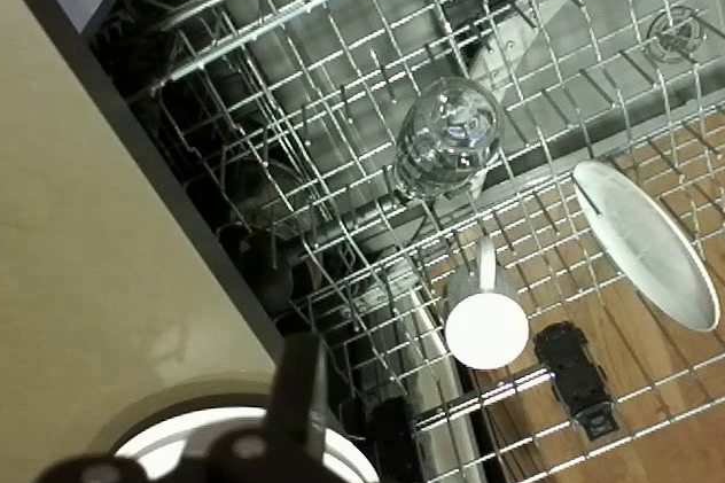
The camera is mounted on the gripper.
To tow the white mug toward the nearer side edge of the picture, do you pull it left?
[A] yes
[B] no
B
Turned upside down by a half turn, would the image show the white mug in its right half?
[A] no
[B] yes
A
